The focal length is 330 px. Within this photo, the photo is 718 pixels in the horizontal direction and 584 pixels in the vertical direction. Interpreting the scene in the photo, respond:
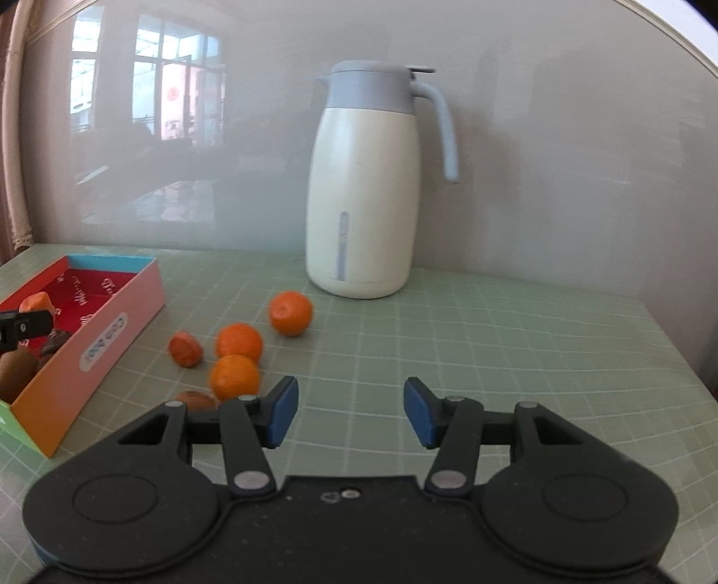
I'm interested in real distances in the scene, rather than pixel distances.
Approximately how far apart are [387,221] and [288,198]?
0.194 m

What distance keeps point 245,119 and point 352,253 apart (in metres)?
0.271

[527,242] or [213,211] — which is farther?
[213,211]

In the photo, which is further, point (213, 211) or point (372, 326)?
point (213, 211)

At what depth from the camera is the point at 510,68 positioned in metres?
0.333

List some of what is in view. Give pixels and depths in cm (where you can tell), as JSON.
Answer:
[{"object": "kiwi", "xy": [16, 372]}, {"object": "white thermos jug", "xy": [365, 188], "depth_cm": 32.3}, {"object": "brown fruit", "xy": [195, 399], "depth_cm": 20.2}, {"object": "box", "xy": [108, 332], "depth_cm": 23.9}]

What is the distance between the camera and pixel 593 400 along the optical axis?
250 mm

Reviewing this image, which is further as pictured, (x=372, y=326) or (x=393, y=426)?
(x=372, y=326)

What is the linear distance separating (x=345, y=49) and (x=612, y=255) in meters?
0.524

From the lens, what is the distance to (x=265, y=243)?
505 millimetres

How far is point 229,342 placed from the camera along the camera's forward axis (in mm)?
251

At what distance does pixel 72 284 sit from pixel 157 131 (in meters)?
0.279

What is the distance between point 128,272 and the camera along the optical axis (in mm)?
329

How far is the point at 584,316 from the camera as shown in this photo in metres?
0.384

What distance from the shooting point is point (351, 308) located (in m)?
0.368

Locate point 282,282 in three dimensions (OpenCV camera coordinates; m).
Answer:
(-0.087, -0.030, 0.412)

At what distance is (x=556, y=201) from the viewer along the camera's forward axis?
0.415m

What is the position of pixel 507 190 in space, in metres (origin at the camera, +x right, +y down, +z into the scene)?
(0.221, -0.165, 0.421)
